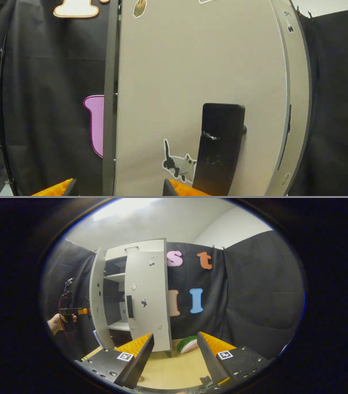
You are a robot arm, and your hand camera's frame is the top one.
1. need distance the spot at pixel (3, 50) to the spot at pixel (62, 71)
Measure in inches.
10.1 inches
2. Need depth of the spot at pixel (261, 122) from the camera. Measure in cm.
12.9 centimetres
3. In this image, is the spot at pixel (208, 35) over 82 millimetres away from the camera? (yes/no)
Yes
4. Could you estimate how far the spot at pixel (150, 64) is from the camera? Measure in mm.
236 millimetres
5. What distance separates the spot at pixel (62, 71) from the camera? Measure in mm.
547 millimetres
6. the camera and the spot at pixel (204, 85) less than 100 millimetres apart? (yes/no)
No
